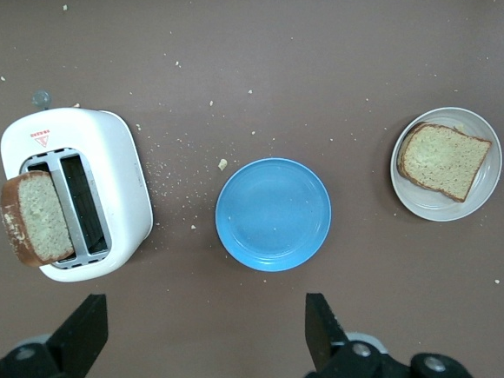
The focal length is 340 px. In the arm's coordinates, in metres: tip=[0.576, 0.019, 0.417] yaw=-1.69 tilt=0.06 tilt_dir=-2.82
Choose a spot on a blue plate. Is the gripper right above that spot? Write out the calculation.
Blue plate: at (273, 206)
Spot straight below the gripper: (216, 175)
Gap right in the picture ≈ 0.097 m
Gap up in the picture ≈ -0.057 m
Picture right, in the arm's axes = (cos(yaw), sin(yaw)) = (cos(-1.69), sin(-1.69)) = (-0.119, -0.993)
Picture up, in the arm's axes = (-sin(yaw), cos(yaw)) = (0.993, -0.119)
Move = gap right * picture right + gap up * picture up = 0.097 * (-0.119, -0.993) + (-0.057) * (0.993, -0.119) = (-0.068, -0.090) m
New position = tip + move = (0.576, 0.019) + (-0.068, -0.090) = (0.508, -0.071) m
Length of the move = sqrt((-0.068)^2 + (-0.090)^2) = 0.113 m
Lined up (within 0.02 m)? 0.113 >= 0.02, so no
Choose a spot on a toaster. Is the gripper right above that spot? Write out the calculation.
Toaster: at (82, 145)
Spot straight below the gripper: (216, 175)
Gap right in the picture ≈ -0.161 m
Gap up in the picture ≈ 0.064 m
Picture right, in the arm's axes = (cos(yaw), sin(yaw)) = (cos(-1.69), sin(-1.69)) = (-0.119, -0.993)
Picture up, in the arm's axes = (-sin(yaw), cos(yaw)) = (0.993, -0.119)
Move = gap right * picture right + gap up * picture up = -0.161 * (-0.119, -0.993) + 0.064 * (0.993, -0.119) = (0.083, 0.152) m
New position = tip + move = (0.576, 0.019) + (0.083, 0.152) = (0.659, 0.171) m
Length of the move = sqrt(0.083^2 + 0.152^2) = 0.173 m
Lined up (within 0.02 m)? 0.173 >= 0.02, so no
